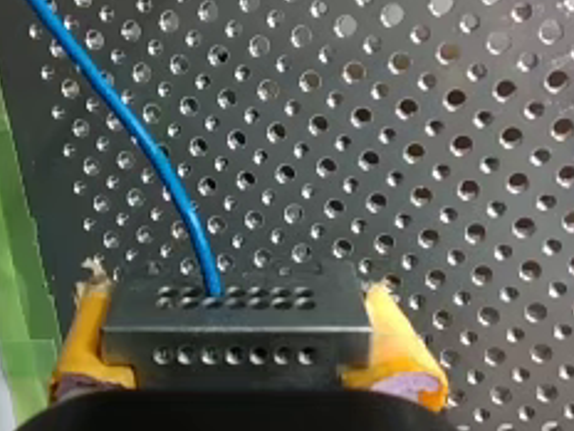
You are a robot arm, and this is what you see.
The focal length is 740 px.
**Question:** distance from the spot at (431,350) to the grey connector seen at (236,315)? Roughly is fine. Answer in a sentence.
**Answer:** The Euclidean distance from the spot at (431,350) to the grey connector seen at (236,315) measures 265 mm.

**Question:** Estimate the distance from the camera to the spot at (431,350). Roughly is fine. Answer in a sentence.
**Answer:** Seen from the camera, the spot at (431,350) lies at a depth of 362 mm.

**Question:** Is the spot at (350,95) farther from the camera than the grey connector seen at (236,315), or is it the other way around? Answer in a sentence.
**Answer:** Between the grey connector seen at (236,315) and the spot at (350,95), the one that lies farther from the camera is the spot at (350,95).

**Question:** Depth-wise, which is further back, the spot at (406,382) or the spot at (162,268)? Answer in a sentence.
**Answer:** From the camera's viewpoint, the farther of the spot at (406,382) and the spot at (162,268) is the spot at (162,268).

